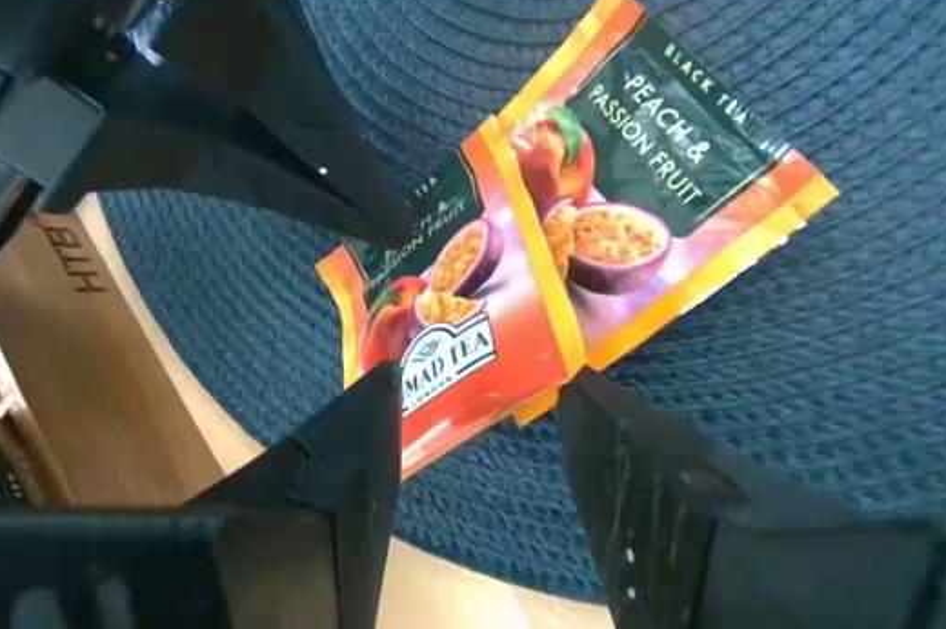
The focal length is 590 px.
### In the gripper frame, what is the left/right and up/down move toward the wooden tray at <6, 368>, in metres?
left: 0.131 metres, then down: 0.021 metres

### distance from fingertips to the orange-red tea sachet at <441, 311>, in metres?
0.038 metres

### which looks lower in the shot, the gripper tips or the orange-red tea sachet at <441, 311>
the gripper tips

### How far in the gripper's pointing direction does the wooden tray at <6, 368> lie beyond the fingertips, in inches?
2.1 inches

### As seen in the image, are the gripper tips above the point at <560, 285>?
no

